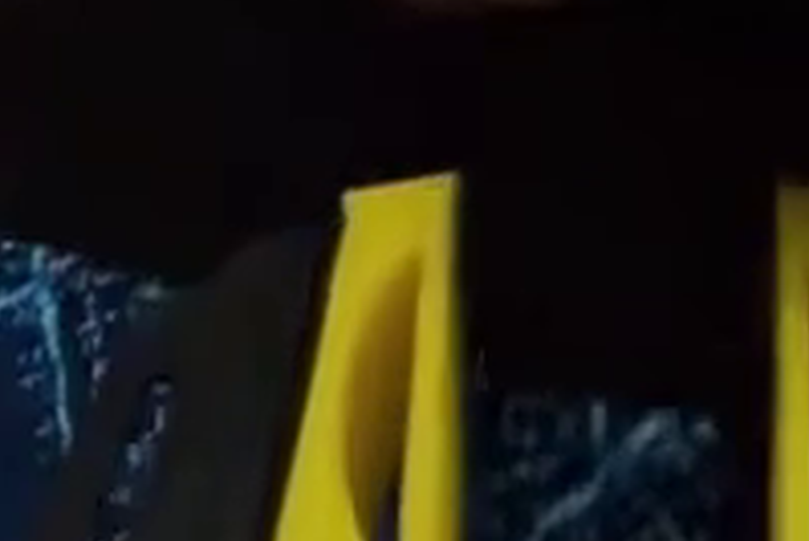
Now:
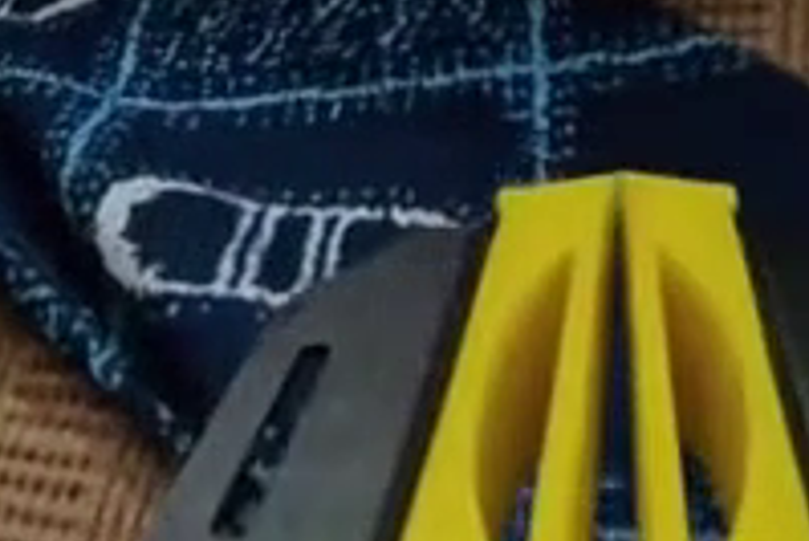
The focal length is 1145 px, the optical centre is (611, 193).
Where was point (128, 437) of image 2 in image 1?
out of view
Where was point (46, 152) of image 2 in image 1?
out of view
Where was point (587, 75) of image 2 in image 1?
out of view
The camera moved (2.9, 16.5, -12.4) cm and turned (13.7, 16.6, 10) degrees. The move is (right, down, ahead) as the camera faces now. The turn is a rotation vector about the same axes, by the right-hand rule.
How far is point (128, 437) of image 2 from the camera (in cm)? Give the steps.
In image 1: out of view, so can't triangulate
Estimated depth ≈ 21.7 cm
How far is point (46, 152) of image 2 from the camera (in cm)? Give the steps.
In image 1: out of view, so can't triangulate
Estimated depth ≈ 24.5 cm
